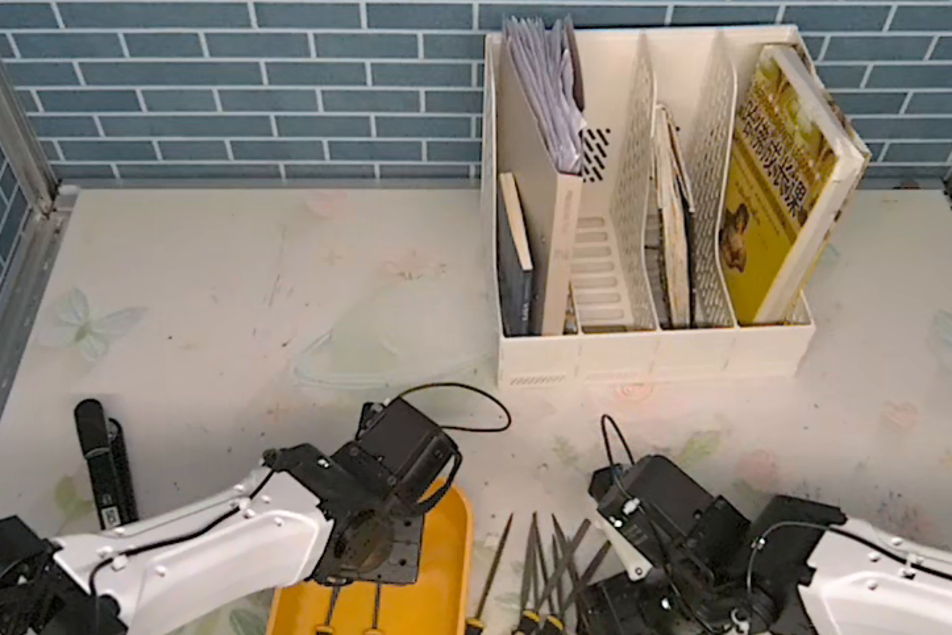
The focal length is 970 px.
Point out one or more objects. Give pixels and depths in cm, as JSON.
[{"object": "file tool in pile one", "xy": [529, 626], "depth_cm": 86.7}, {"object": "white file organizer rack", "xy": [652, 191], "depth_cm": 93.2}, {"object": "yellow book in rack", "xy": [798, 164], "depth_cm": 93.8}, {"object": "black book in rack", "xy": [520, 289], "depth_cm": 93.3}]
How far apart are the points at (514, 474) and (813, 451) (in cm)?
31.3
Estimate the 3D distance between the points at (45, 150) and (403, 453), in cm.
77.4
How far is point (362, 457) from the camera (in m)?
0.71
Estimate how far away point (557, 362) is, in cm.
100.9
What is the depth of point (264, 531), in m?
0.58
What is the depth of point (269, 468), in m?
0.63
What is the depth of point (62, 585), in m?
0.47
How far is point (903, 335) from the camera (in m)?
1.10
